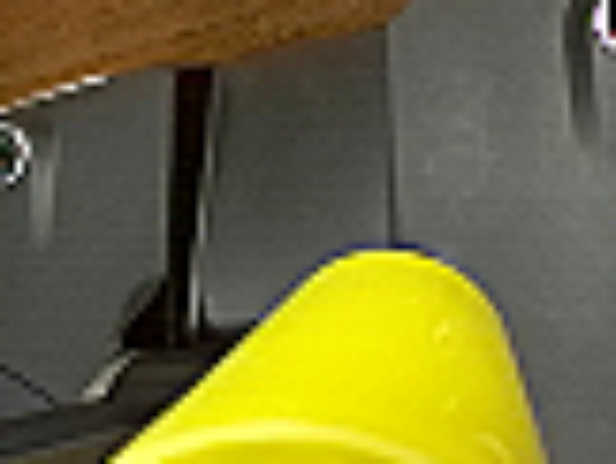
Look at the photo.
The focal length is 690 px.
How much depth separates point (346, 79) from point (19, 254), in inches?
=> 3
Is point (452, 232) in excess of 30 inches from the lens?
=> no
Estimate the distance that separates point (346, 79) and point (95, 444). Answer in inches.
=> 15
What's the z-distance of point (505, 254) from the camera, in inches?
=> 17
I'm wondering how far point (19, 254) is from point (505, 254). Answer in inches.
=> 17
Find the distance between point (254, 308) and the camera. Answer in inches.
=> 21
From where this photo was taken, how far away is point (543, 87), in inches?
=> 17
